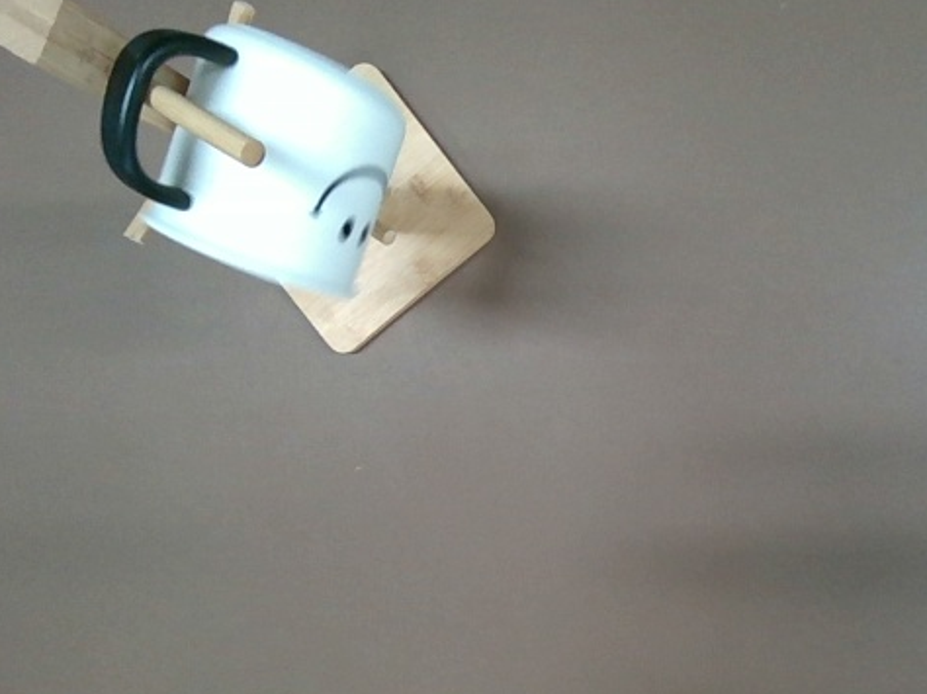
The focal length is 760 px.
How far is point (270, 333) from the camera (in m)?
0.600
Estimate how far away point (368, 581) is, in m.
0.620
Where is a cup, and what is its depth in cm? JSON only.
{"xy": [290, 219], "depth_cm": 30.6}
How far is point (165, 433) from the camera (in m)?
0.616
